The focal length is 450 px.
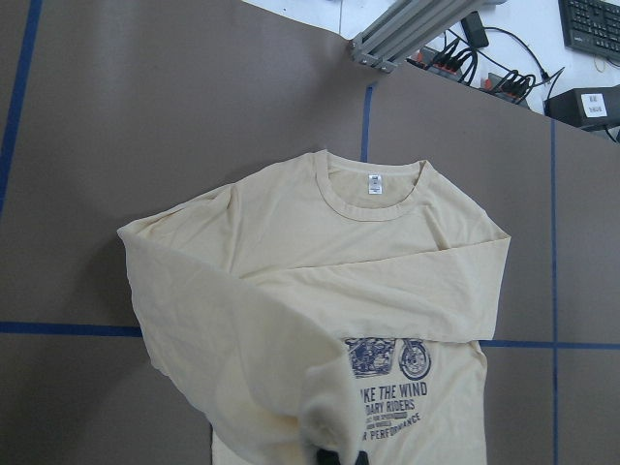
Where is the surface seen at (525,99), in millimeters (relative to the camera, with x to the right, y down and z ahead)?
(419, -265, 876)

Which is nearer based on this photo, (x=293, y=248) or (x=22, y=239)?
(x=22, y=239)

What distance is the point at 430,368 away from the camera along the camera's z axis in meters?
0.615

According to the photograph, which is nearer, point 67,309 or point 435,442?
point 67,309

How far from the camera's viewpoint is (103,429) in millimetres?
429

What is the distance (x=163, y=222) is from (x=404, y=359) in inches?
13.92

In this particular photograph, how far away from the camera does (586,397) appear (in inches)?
30.28

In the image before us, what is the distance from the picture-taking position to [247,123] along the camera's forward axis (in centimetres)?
53.8

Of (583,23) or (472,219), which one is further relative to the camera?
(583,23)

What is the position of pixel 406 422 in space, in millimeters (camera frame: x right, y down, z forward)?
(125, 245, 587)

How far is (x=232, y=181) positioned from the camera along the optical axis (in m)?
0.521

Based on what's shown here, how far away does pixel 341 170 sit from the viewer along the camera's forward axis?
591 millimetres

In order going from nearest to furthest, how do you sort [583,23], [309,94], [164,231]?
[164,231]
[309,94]
[583,23]

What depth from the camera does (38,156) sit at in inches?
16.99

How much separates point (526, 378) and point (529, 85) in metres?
0.538

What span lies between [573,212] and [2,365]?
2.863 ft

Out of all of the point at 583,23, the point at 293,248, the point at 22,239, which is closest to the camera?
the point at 22,239

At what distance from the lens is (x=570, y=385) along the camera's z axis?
753 millimetres

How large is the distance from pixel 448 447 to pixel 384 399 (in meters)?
0.128

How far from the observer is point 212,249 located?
1.638ft

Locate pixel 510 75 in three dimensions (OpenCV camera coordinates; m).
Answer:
(0.381, -0.306, 0.859)

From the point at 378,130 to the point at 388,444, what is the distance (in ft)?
1.361

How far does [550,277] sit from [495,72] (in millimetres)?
423
